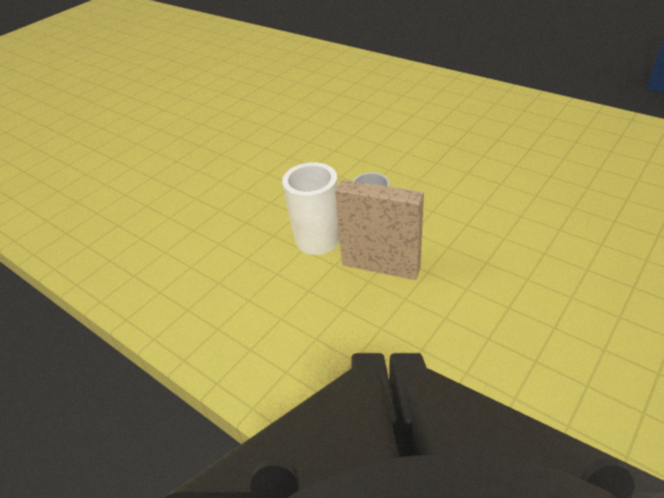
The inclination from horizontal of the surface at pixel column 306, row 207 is 89°.
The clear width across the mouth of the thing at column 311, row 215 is 1.5 inches.
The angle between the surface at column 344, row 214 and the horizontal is 90°.
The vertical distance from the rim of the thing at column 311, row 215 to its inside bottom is 2.7 inches.
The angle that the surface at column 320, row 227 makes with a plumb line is 2°.
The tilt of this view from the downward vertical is 47°.
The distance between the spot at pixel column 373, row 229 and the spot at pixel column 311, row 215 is 2.2 inches.
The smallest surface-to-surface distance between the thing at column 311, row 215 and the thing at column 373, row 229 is 0.5 inches.
